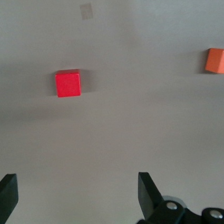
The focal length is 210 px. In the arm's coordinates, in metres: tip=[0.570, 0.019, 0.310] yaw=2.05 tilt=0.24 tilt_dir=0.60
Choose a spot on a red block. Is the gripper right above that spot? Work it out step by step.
Red block: pixel (68, 84)
Where the gripper would land: (82, 82)
Error right in the picture ≈ -0.029 m
Error up in the picture ≈ 0.007 m
Picture right, in the arm's axes = (cos(yaw), sin(yaw)) = (cos(2.05), sin(2.05)) = (-0.461, 0.887)
Picture up, in the arm's axes = (-sin(yaw), cos(yaw)) = (-0.887, -0.461)
Move = error right * picture right + error up * picture up = -0.029 * (-0.461, 0.887) + 0.007 * (-0.887, -0.461) = (0.007, -0.029) m
Goal = tip + move = (0.570, 0.019) + (0.007, -0.029) = (0.577, -0.010) m
Distance to move = sqrt(0.007^2 + (-0.029)^2) = 0.030 m
Lined up (within 0.02 m)? 0.030 >= 0.02, so no
